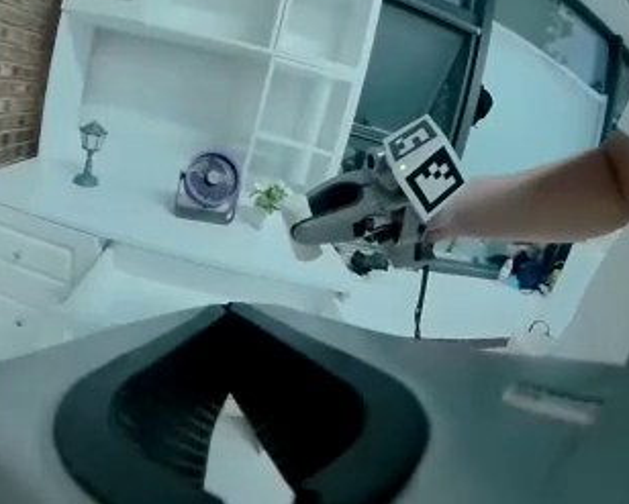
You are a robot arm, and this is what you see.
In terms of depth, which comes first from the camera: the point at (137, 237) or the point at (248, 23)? The point at (137, 237).
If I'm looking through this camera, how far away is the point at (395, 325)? About 182.2 centimeters.
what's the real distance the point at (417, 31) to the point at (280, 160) About 115.7 centimeters.
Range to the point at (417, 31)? About 150.1 centimeters.
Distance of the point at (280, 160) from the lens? About 125.4 centimeters.
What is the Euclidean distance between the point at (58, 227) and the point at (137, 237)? About 18.7 centimeters.
